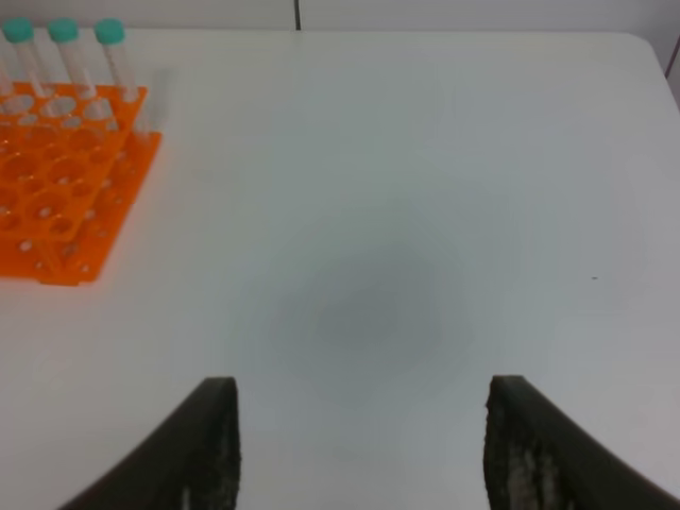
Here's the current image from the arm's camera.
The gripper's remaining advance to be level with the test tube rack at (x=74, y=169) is 37.4 centimetres.
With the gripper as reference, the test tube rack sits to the left.
